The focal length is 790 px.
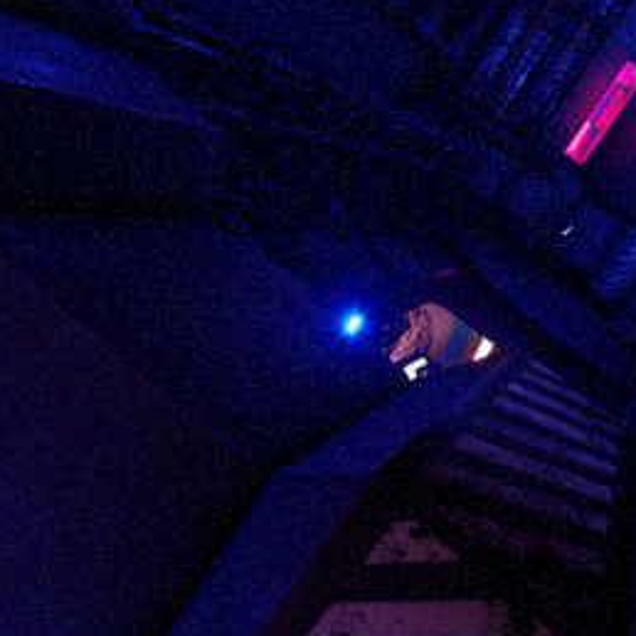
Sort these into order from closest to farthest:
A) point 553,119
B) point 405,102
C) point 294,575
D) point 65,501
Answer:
1. point 294,575
2. point 65,501
3. point 405,102
4. point 553,119

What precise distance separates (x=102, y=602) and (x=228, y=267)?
215 cm

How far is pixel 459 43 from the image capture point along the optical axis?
24.4 metres

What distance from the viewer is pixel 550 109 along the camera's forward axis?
97.5 ft

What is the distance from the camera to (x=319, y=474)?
2.75 m

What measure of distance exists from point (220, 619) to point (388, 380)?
2093 mm

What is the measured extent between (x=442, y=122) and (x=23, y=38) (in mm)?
23164

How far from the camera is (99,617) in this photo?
3.51 metres

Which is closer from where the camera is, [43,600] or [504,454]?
[504,454]

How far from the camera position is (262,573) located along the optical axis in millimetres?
2829

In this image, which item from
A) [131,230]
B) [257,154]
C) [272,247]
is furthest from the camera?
[257,154]

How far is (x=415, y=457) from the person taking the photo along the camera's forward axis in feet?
9.07

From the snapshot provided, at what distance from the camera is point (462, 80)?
92.0 feet

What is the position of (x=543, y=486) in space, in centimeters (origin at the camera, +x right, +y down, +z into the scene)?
(95, 71, 319)

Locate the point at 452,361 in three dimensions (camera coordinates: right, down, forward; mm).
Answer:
(10824, 3535, 61555)

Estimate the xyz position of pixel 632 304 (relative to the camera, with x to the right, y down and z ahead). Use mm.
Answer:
(10830, -414, 26317)

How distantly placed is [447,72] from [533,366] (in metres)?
24.7

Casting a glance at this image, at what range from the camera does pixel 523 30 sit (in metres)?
27.9

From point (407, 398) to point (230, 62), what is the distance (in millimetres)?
8393

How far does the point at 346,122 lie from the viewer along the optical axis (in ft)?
51.6

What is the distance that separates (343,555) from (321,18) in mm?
18589

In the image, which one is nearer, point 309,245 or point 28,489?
point 28,489

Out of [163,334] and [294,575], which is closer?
[294,575]
